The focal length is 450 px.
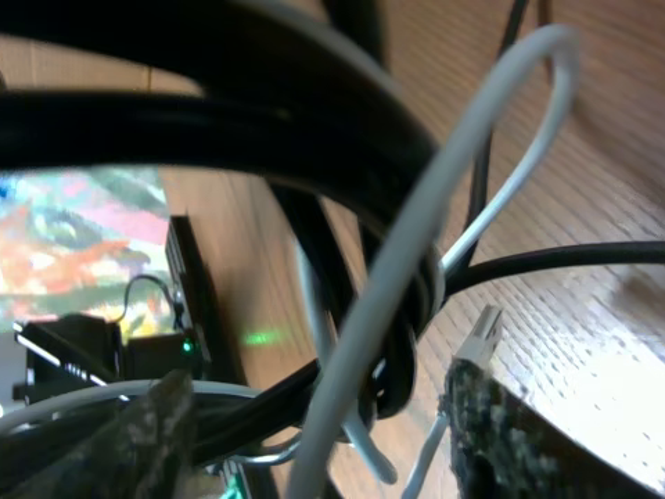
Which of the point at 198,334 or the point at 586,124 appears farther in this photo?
the point at 198,334

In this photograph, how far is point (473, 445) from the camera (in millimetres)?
82

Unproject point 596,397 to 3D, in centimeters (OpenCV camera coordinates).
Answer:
(7.8, 4.4, 13.7)

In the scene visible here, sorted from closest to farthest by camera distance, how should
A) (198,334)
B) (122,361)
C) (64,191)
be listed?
(122,361), (198,334), (64,191)

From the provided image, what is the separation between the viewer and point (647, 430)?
0.413 ft

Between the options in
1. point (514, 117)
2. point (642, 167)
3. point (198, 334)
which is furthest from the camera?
point (198, 334)

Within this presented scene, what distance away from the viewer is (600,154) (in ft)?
0.440

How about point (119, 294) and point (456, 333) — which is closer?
point (456, 333)

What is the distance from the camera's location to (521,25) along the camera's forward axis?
15.4 cm

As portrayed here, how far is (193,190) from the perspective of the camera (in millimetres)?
534

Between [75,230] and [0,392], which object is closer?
[0,392]

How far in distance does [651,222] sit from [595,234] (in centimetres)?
1.5

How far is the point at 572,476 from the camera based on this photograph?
56 millimetres

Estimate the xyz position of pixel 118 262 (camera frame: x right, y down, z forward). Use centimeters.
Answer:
(-51.0, 3.1, 104.3)

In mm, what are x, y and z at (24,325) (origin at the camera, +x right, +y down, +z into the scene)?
(-254, 62, 355)

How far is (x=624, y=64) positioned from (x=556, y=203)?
42 mm

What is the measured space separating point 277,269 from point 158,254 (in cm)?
83.5

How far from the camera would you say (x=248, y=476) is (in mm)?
348

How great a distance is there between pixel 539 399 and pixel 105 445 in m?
0.138

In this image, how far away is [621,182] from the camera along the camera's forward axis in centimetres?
13.0

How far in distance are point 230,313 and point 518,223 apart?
321 millimetres

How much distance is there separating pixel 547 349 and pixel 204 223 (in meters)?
0.411

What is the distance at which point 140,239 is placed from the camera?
101.9 cm
